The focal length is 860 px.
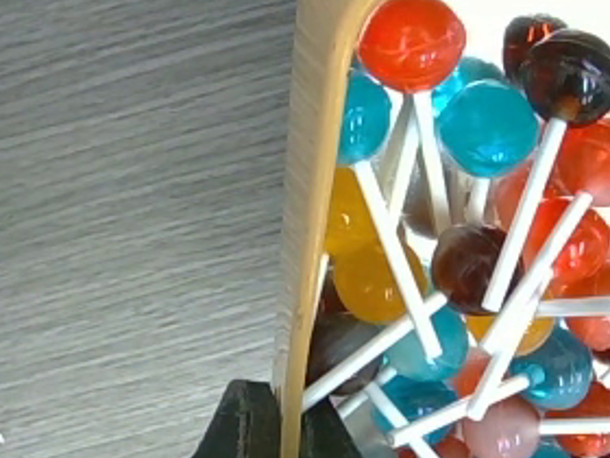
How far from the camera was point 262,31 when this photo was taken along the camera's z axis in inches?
9.11

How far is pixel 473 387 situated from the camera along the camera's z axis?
148 millimetres

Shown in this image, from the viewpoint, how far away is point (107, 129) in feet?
0.763

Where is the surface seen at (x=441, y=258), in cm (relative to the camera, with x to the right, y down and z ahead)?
(2.2, 0.5, 13.8)

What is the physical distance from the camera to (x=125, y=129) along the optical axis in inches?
9.17

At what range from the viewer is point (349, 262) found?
0.137 meters

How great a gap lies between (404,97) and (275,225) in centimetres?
11.0

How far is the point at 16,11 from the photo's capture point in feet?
0.740

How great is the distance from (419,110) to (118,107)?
0.399 feet

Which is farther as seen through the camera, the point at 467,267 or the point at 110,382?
the point at 110,382

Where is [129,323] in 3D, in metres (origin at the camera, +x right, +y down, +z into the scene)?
(-0.050, 0.027, 0.243)

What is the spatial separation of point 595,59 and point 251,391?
7.2 centimetres

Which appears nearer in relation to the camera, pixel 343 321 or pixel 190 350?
pixel 343 321

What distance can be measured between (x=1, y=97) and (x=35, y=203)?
29 mm

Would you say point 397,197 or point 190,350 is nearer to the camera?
point 397,197

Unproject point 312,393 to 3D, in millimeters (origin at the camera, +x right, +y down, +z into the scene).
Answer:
(1, 26, 131)

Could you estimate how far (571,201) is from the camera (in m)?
0.133

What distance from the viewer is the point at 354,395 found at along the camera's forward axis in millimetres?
145

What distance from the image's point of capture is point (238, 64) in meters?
0.233

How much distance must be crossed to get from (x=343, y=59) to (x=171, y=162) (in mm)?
146

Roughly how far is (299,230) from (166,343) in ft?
0.465
